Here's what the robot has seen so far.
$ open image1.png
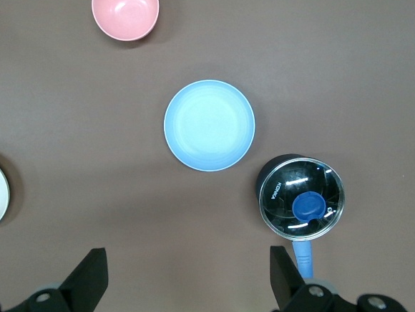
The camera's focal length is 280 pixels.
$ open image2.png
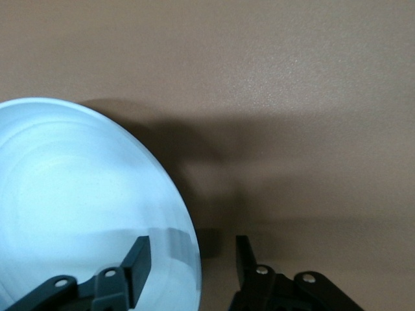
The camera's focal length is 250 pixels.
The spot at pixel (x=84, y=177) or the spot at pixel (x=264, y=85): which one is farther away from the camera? spot at pixel (x=84, y=177)
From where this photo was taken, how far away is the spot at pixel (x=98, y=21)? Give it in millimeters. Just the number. 163
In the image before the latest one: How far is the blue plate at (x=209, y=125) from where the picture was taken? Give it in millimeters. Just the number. 625
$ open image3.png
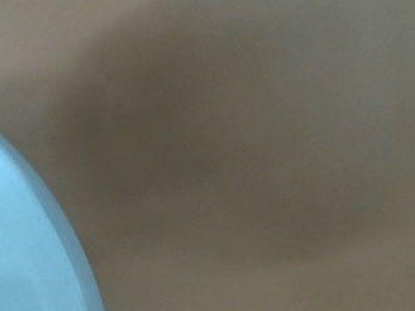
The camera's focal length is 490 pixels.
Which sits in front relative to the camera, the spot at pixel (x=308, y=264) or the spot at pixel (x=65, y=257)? spot at pixel (x=65, y=257)
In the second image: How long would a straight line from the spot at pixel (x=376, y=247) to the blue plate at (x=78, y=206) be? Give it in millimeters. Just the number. 204
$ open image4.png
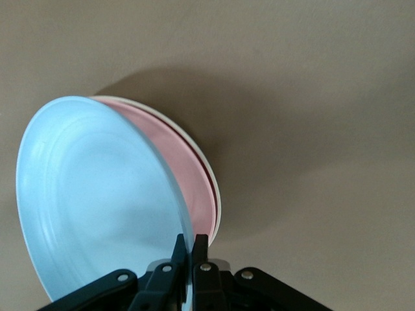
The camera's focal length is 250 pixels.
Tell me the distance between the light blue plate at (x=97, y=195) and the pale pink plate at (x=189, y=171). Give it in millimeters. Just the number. 77
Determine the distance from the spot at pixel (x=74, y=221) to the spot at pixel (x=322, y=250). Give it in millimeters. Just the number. 237
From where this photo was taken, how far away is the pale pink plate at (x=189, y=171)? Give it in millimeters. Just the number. 210
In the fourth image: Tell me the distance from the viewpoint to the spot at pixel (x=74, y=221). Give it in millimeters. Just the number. 219
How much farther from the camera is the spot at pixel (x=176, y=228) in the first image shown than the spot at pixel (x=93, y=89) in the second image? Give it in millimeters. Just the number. 494
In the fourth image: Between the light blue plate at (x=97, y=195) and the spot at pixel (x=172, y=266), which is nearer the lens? spot at pixel (x=172, y=266)
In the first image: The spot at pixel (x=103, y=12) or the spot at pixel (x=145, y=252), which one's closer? spot at pixel (x=103, y=12)
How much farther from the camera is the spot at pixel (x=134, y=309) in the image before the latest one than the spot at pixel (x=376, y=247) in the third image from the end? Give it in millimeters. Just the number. 238
